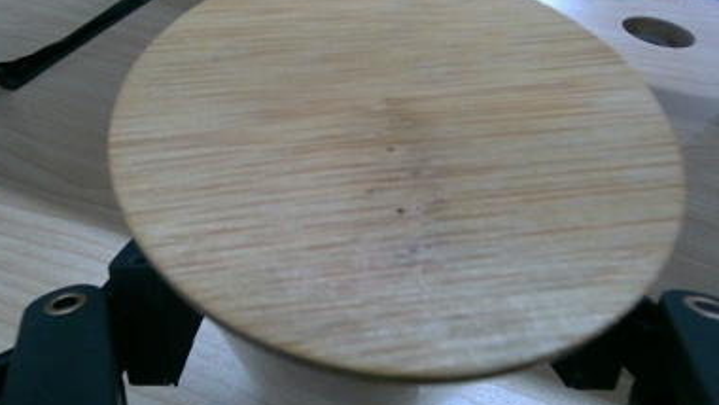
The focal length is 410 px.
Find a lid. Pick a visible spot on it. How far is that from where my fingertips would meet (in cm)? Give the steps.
Where the fingertips would meet: pixel (349, 213), depth ≈ 11.2 cm
Lid: pixel (400, 161), depth ≈ 6.9 cm
Ahead = object depth - fingertip depth = 6.9 - 11.2 = -4.3 cm
Right of the fingertips ≈ 0.5 cm
Down from the fingertips ≈ -1.1 cm
Straight-line distance = √(ahead² + right² + down²) = √((-4.3)² + 0.5² + (-1.1)²) = 4.5 cm
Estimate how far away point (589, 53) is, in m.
0.084
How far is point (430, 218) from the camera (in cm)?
6.3
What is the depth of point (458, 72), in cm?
8.1
